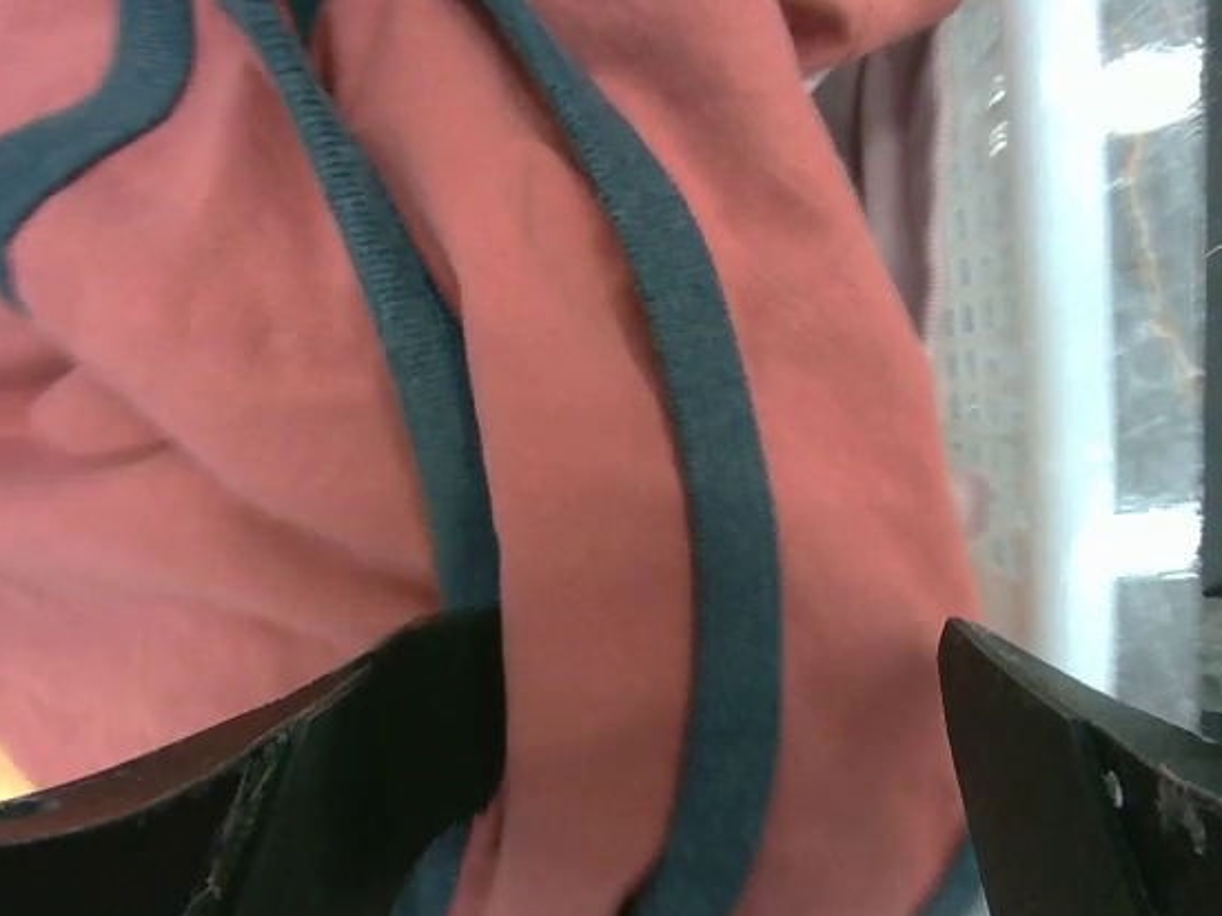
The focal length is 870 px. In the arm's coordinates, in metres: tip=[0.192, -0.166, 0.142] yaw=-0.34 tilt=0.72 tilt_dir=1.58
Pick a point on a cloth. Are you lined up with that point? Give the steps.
Cloth: pixel (202, 504)
Going straight down, the gripper lands at: (690, 643)
Gap right in the picture ~ -0.083 m
Gap up in the picture ~ 0.024 m
Picture right, in the arm's axes = (cos(yaw), sin(yaw)) = (cos(-0.34), sin(-0.34)) = (0.943, -0.333)
Picture up, in the arm's axes = (-sin(yaw), cos(yaw)) = (0.333, 0.943)
Move = gap right * picture right + gap up * picture up = -0.083 * (0.943, -0.333) + 0.024 * (0.333, 0.943) = (-0.070, 0.050) m
Goal = tip + move = (0.192, -0.166) + (-0.070, 0.050) = (0.122, -0.116) m
Length of the move = sqrt((-0.070)**2 + 0.050**2) = 0.086 m
Lined up (within 0.02 m)? 0.086 >= 0.02, so no
